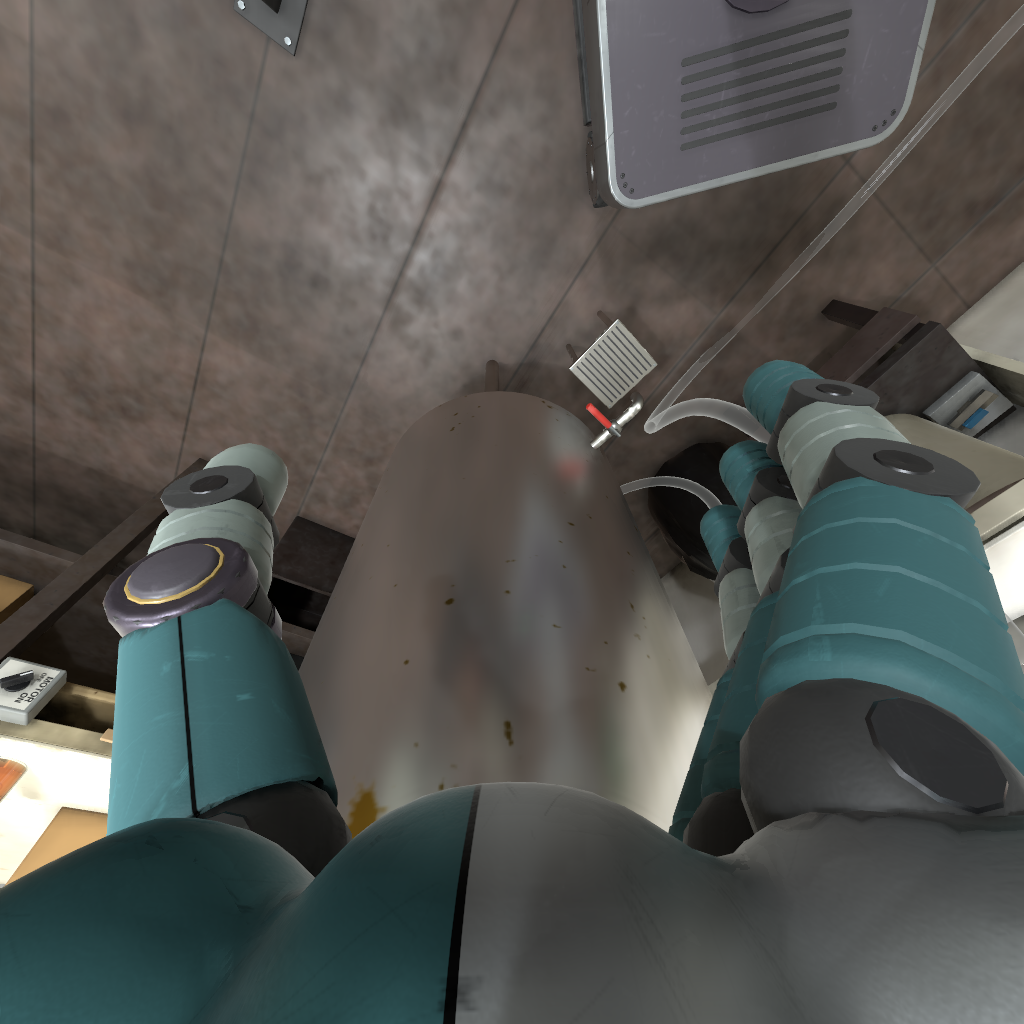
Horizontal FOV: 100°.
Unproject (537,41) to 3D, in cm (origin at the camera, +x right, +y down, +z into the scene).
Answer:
(5.3, -97.9, 88.0)

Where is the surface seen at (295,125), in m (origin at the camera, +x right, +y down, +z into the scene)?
(-0.484, -0.863, 0.945)

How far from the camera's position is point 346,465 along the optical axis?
4.748 ft

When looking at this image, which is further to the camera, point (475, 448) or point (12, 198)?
point (12, 198)

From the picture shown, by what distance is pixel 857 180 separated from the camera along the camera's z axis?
1.030m

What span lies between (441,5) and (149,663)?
4.240 feet

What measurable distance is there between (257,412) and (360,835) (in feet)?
5.068

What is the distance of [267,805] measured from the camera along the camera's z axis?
0.245ft

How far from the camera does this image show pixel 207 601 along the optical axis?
11.2 centimetres

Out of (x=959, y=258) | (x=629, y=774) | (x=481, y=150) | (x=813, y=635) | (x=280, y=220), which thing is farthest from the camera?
(x=959, y=258)

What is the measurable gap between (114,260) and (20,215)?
0.197m

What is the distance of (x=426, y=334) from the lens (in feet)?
3.965

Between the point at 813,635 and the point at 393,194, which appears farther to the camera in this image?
the point at 393,194

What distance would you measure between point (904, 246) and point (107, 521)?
2661 millimetres

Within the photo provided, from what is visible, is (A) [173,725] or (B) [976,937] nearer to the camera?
(B) [976,937]

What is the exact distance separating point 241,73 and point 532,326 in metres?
0.808

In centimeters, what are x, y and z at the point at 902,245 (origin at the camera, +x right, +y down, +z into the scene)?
(102.7, -70.1, 111.3)

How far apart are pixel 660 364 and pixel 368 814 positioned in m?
1.299

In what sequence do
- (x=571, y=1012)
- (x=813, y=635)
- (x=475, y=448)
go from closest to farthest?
(x=571, y=1012) < (x=813, y=635) < (x=475, y=448)

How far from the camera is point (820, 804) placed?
0.158 feet

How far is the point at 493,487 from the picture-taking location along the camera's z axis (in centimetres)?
63.5

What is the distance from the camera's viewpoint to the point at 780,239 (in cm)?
109.8

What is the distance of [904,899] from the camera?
0.035 m
